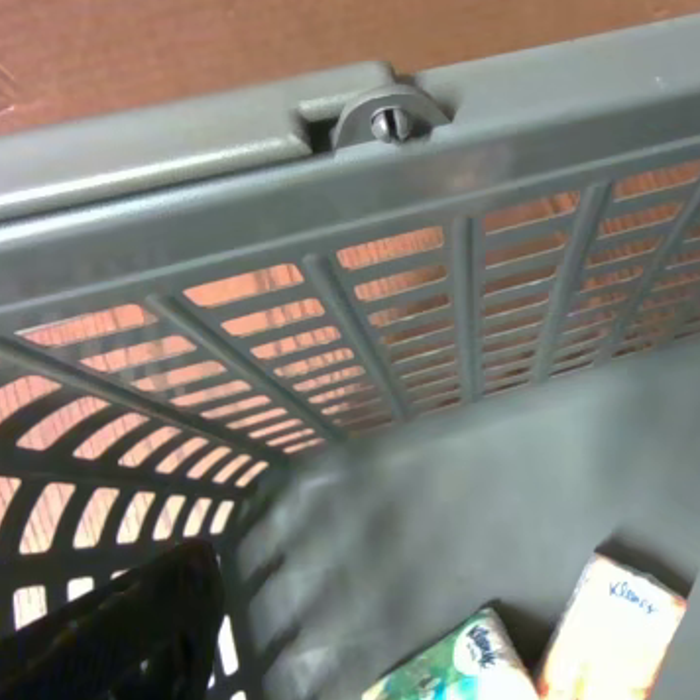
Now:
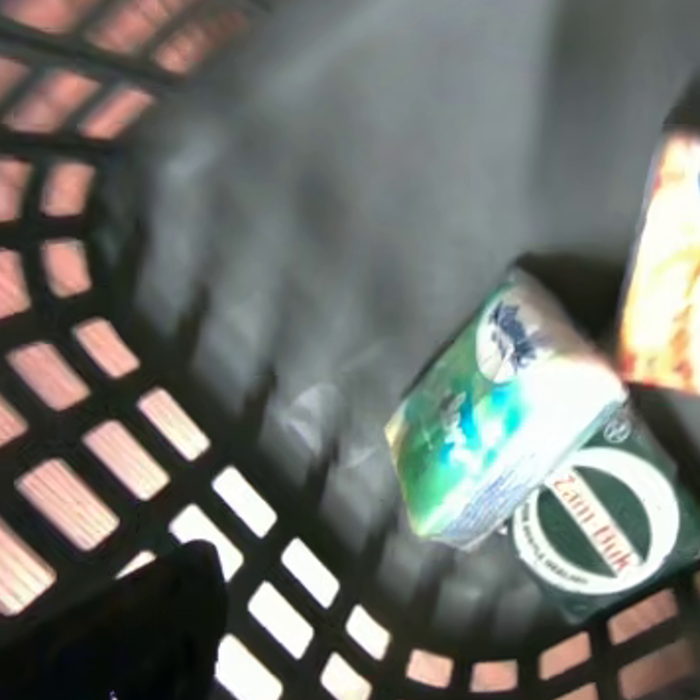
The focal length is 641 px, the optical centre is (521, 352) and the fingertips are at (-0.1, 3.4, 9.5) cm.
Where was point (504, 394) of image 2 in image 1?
[469, 684]
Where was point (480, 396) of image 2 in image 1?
[452, 682]
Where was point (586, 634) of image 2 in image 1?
out of view
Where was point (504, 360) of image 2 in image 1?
[473, 662]
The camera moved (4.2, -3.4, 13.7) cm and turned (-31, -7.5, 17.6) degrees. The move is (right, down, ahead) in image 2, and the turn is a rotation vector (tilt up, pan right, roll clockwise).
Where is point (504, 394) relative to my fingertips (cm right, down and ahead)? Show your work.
Same point in image 1: (469, 684)
Lens distortion: small
Without the rotation = (469, 684) rotated by (31, 7.5, -17.6) degrees = (596, 304)
Shift in x = 596 - 504 = 92 px
Pixels from centre = 596 - 521 = 75 px
Depth = (focal length * move right - pixels from centre * move ahead) / shift = (641 * 4.2 - 75 * 13.7) / 92 = (2692.2 - 1027.5) / 92 = 1664.7 / 92 = 18.1 cm
Right of the camera = (x - centre x) * depth / focal length = (504 - 521) * 18.1 / 641 = -0.5 cm
Down from the camera = (y - centre y) * depth / focal length = (394 - 352) * 18.1 / 641 = 1.2 cm
From the fingertips = (right, down, depth) - fingertips = (-0.5, 1.2, 18.1) - (-0.1, 3.4, 9.5) = (-0.4, -2.2, 8.6) cm
Is that point where the fingertips would close? no
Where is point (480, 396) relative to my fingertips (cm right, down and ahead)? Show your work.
Same point in image 1: (452, 682)
Lens distortion: small
Without the rotation = (452, 682) rotated by (31, 7.5, -17.6) degrees = (581, 307)
Shift in x = 581 - 480 = 101 px
Pixels from centre = 581 - 521 = 60 px
Depth = (focal length * move right - pixels from centre * move ahead) / shift = (641 * 4.2 - 60 * 13.7) / 101 = (2692.2 - 822) / 101 = 1870.2 / 101 = 18.5 cm
Right of the camera = (x - centre x) * depth / focal length = (480 - 521) * 18.5 / 641 = -1.2 cm
Down from the camera = (y - centre y) * depth / focal length = (396 - 352) * 18.5 / 641 = 1.3 cm
From the fingertips = (right, down, depth) - fingertips = (-1.2, 1.3, 18.5) - (-0.1, 3.4, 9.5) = (-1.1, -2.1, 9.0) cm
Is that point where the fingertips would close? no
